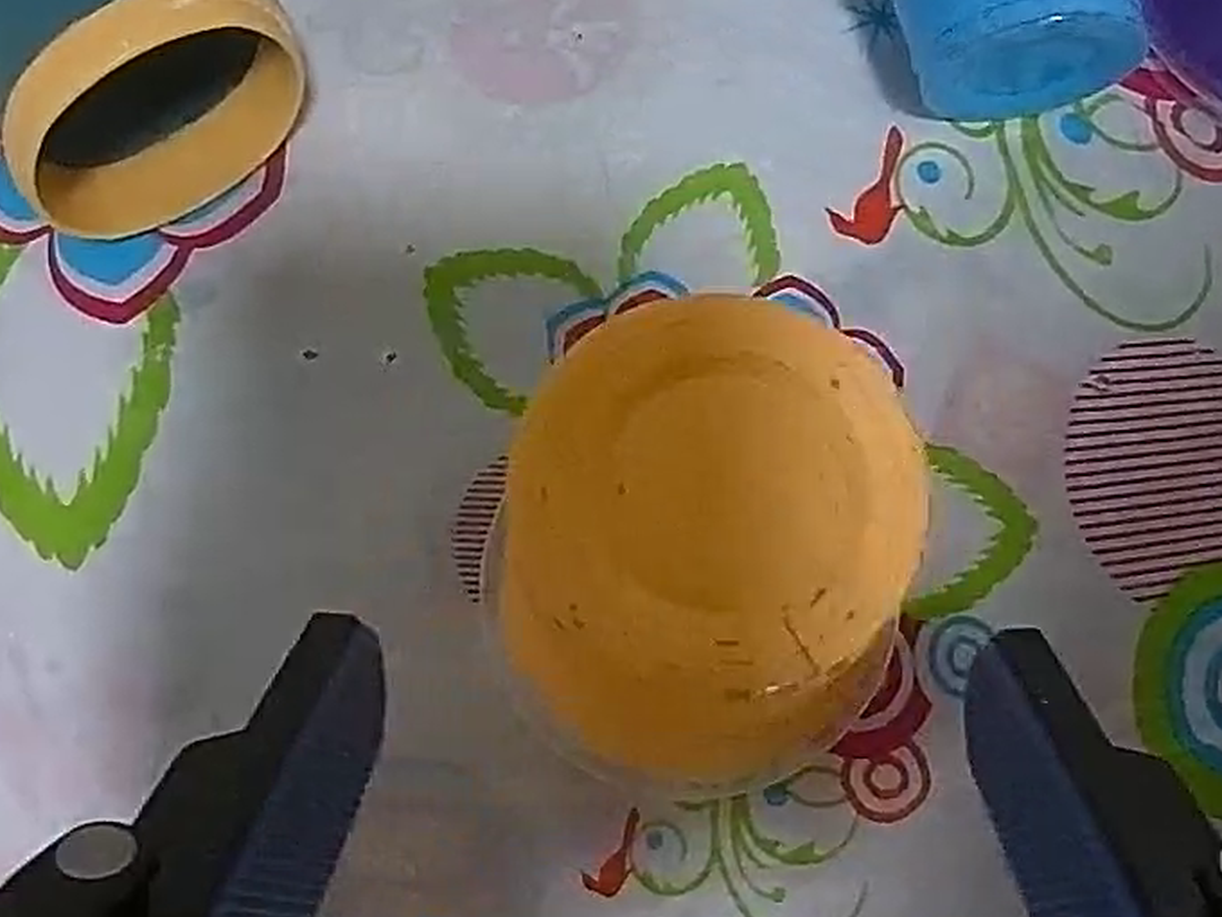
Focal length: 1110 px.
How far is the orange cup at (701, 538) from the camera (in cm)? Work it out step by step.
True size ≈ 5.2 cm
Opposite edges: (509, 467), (900, 612)
Size in the image = sqrt((900 - 509)^2 + (612 - 467)^2) = 417 px
Distance = focal length * true size / size in the image = 1110 * 5.2 / 417 = 13.8 cm
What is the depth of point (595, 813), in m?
0.194
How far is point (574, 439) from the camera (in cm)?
13.6
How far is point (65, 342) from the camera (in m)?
0.224
